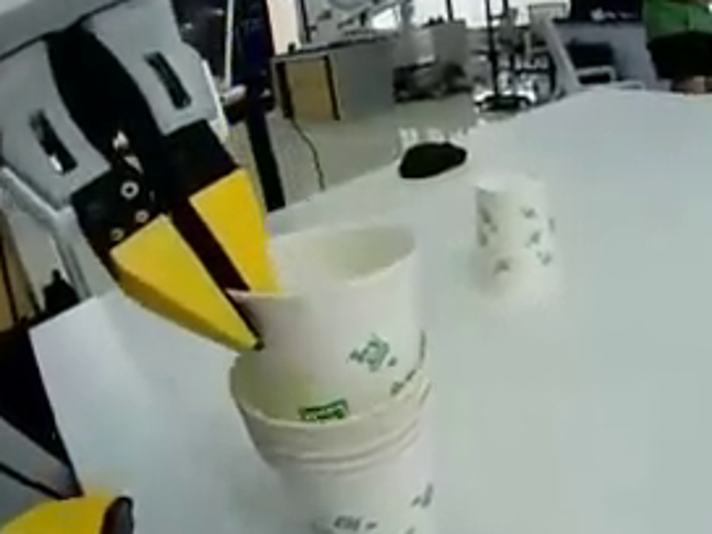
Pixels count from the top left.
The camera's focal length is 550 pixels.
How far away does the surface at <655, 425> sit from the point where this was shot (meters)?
It's about 0.256 m away.

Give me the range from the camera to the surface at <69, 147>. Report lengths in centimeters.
Roughly 15.1 cm from the viewpoint.

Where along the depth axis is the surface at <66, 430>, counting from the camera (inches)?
14.1 in or so.

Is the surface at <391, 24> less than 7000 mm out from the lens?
Yes.

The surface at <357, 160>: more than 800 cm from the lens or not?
No.

